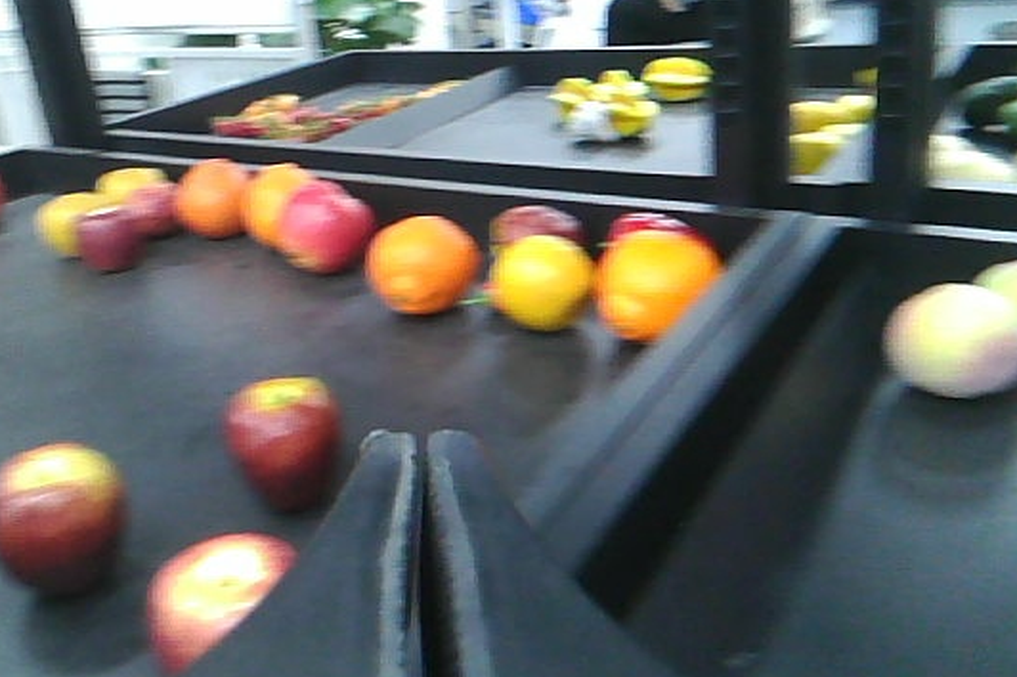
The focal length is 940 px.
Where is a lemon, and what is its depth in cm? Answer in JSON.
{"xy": [540, 272], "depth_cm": 77.1}
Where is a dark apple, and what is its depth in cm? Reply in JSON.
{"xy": [280, 421], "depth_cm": 56.7}
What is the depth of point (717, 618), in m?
0.47
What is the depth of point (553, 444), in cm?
64.1
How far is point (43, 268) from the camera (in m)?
1.10
